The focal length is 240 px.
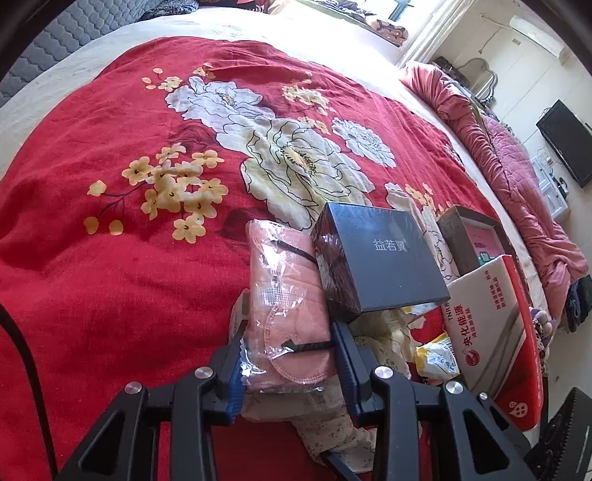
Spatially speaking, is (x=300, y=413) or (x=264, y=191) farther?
(x=264, y=191)

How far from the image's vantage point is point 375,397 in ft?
0.216

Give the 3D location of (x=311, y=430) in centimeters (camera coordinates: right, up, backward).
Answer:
(0.9, -11.2, -11.1)

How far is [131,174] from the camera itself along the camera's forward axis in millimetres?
159

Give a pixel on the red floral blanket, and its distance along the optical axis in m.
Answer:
(100, 284), 0.109 m

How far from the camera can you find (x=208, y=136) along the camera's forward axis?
21.7 cm

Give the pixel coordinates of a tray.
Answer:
(474, 236)

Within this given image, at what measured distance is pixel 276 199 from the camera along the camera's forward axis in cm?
20.1

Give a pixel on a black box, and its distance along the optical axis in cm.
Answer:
[380,257], 13.2 cm

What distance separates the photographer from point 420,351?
0.171m

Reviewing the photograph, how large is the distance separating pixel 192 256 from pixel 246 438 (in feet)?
0.397

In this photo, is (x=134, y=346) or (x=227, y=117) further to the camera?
(x=227, y=117)

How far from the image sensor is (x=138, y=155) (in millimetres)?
170

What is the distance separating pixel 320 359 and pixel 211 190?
14.6 cm

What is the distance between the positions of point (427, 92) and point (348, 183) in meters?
0.993

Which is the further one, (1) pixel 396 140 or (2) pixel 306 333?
(1) pixel 396 140

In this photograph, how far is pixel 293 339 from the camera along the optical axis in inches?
3.84

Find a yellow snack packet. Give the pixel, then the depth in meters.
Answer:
[435, 355], 0.159 meters

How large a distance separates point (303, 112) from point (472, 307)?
321mm

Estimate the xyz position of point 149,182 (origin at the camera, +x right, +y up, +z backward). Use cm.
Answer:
(-11.5, 4.8, -16.4)

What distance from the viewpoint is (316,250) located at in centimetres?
15.6
